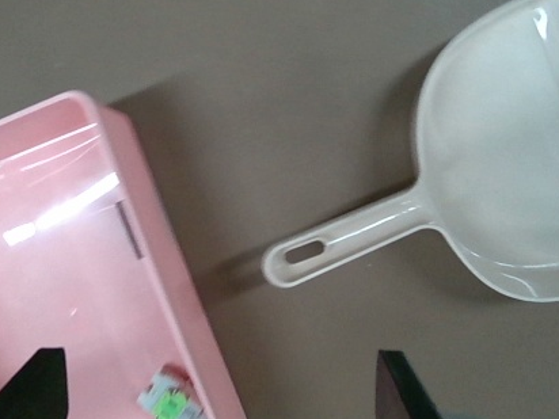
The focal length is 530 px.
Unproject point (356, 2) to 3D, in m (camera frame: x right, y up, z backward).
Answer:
(0.062, 0.169, -0.421)

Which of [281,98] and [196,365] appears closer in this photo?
[196,365]

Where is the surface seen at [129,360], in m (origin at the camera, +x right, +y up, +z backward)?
(-0.132, -0.133, -0.464)

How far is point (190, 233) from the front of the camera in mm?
448

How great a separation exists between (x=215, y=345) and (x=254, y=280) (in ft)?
0.213

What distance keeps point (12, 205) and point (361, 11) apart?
34.0 centimetres

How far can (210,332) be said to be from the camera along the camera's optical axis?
1.483ft

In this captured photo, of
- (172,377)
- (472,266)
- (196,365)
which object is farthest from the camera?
(172,377)

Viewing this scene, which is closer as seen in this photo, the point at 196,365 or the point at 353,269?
the point at 196,365

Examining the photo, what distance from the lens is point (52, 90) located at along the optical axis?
436mm

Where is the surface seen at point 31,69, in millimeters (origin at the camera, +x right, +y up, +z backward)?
(-212, 120, -434)

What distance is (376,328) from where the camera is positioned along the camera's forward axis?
455mm

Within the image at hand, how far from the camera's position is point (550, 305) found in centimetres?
44.9

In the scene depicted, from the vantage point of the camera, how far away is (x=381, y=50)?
425 millimetres

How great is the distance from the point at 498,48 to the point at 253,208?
0.771 feet

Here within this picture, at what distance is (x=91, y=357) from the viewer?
46.5 centimetres

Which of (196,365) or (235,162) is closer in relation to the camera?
(196,365)

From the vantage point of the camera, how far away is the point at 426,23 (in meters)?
0.422

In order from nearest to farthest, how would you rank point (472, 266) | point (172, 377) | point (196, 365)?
point (196, 365)
point (472, 266)
point (172, 377)

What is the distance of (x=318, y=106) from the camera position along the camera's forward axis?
432mm

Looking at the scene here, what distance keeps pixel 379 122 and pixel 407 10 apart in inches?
3.67

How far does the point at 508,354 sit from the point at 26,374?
0.420 meters
